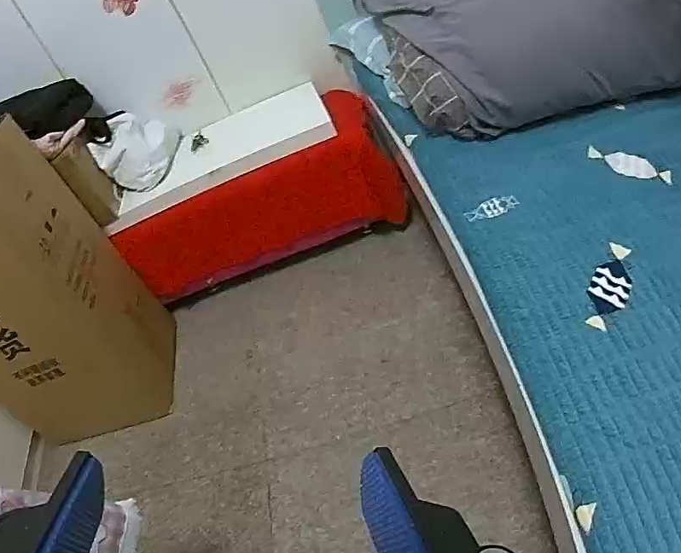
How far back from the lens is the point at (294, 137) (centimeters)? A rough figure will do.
134 cm
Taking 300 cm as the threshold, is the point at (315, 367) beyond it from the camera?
No
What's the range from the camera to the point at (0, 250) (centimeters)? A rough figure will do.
90 cm
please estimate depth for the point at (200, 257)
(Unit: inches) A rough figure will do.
57 in
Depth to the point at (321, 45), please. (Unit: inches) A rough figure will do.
59 in
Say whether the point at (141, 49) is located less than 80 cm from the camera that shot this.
No
